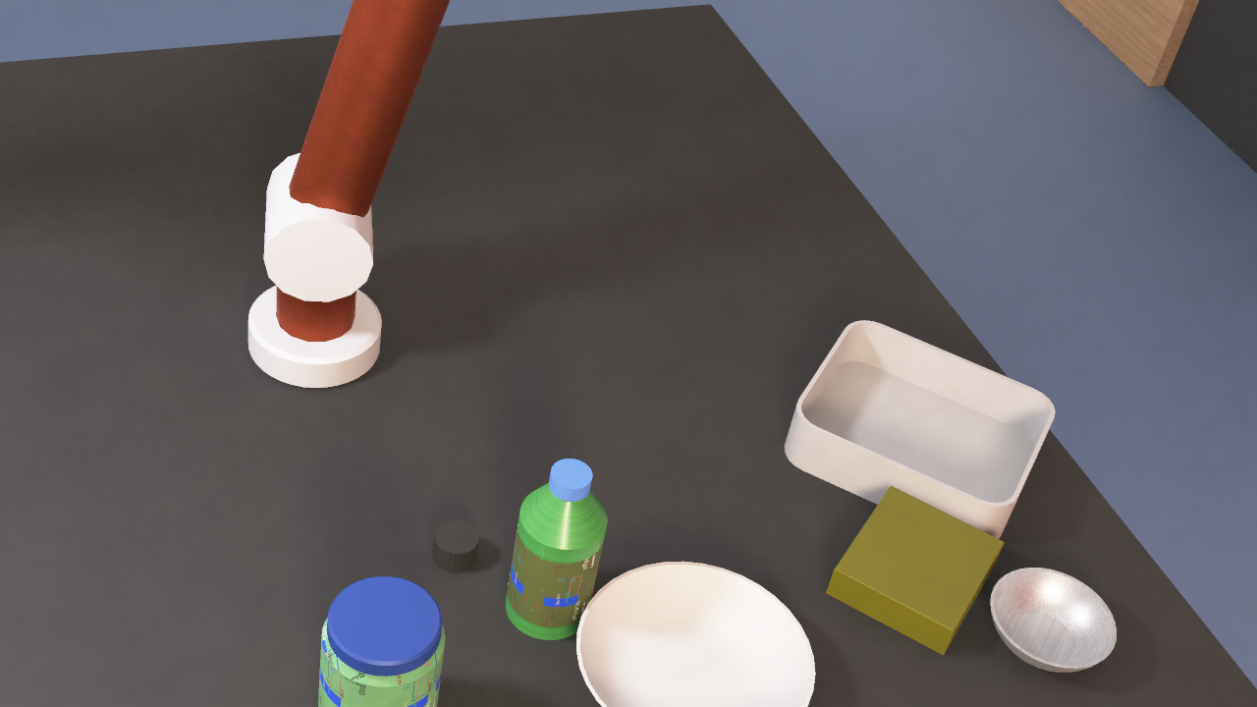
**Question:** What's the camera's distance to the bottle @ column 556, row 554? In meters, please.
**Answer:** 1.21 m

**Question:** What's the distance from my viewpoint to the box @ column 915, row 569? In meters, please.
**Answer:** 1.35 m

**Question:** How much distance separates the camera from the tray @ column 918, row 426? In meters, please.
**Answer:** 1.52 m

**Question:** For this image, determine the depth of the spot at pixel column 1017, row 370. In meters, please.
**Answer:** 2.60 m

